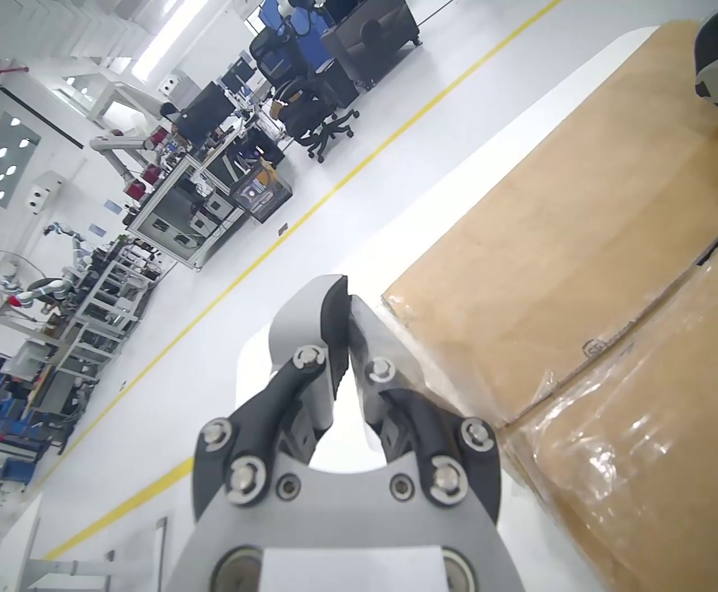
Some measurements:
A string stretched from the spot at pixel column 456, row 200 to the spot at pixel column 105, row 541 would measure 290 centimeters.
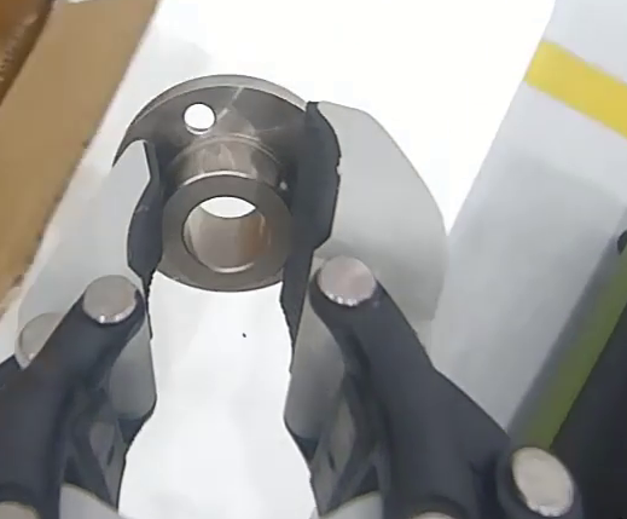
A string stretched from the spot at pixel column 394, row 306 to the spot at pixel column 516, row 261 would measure 108 centimeters.
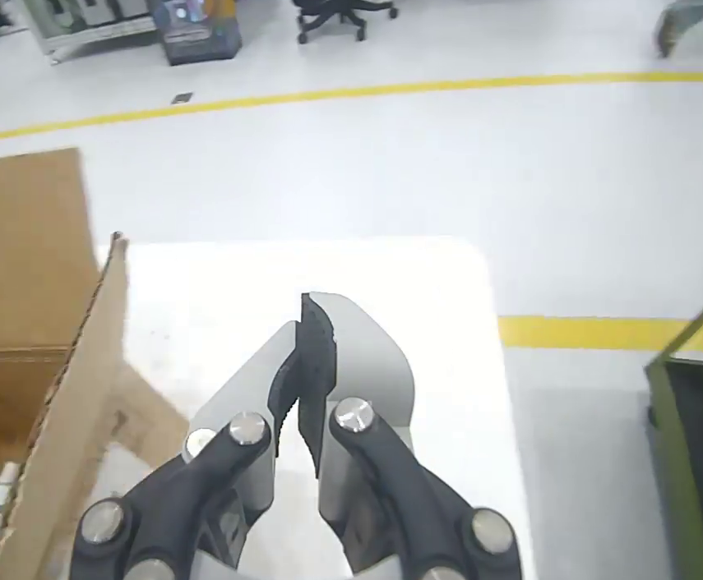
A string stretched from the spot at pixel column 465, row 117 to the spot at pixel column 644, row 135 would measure 72 centimeters.
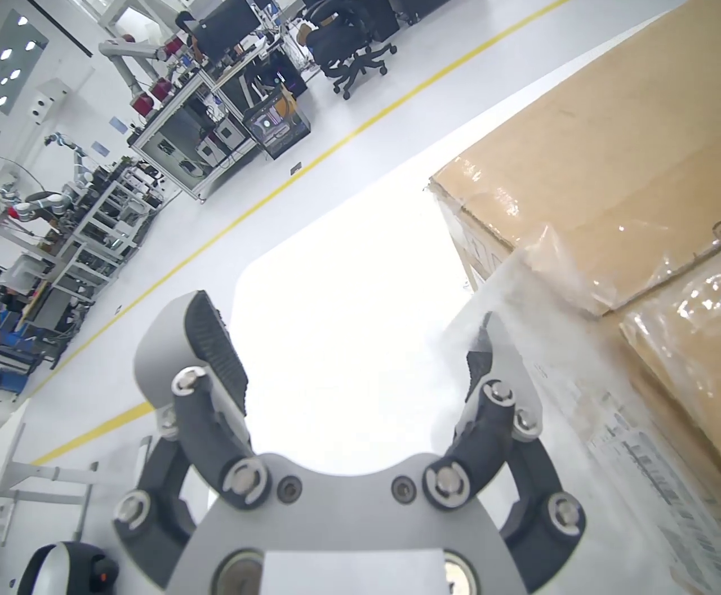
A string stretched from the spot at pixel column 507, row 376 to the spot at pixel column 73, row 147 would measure 608 centimeters.
